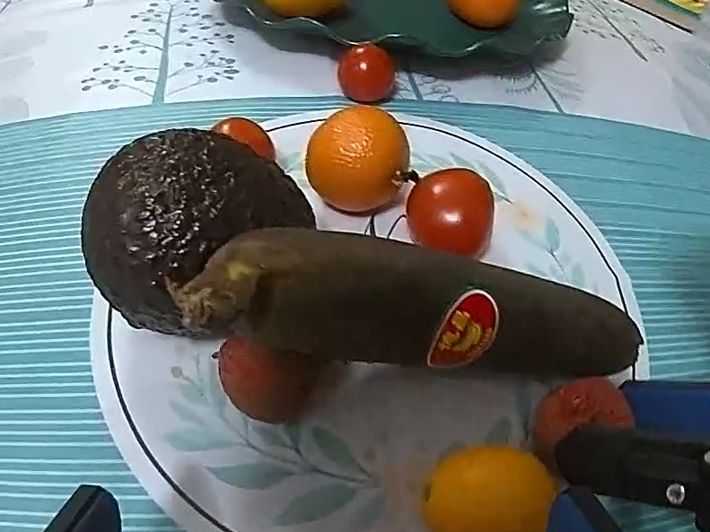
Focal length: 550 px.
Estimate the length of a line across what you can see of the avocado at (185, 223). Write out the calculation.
True size ~ 5.9 cm
Endpoints: (114, 309), (249, 147)
Size in the image = sqrt((249 - 114)**2 + (309 - 147)**2) = 211 px
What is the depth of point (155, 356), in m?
0.172
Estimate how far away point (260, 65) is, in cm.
25.8
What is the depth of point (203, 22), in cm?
28.3
